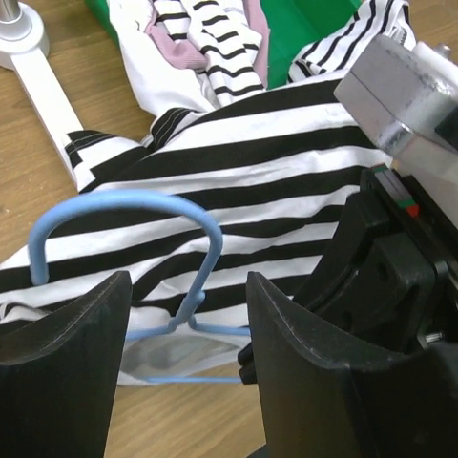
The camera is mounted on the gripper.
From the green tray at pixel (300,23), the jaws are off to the left as seen in the photo.
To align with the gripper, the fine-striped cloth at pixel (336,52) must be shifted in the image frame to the left.
